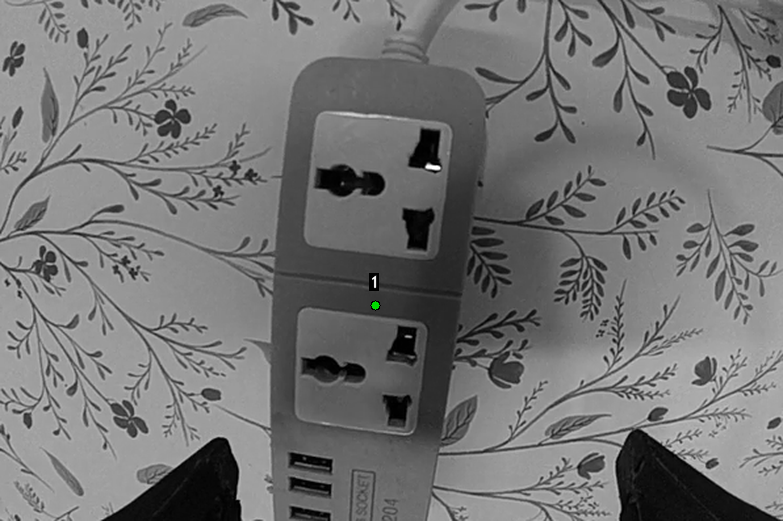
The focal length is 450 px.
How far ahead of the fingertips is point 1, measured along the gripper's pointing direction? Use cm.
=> 3.1 cm or so.
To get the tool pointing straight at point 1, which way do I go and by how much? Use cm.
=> Approximately 1.3 cm to the left and 2.5 cm up.
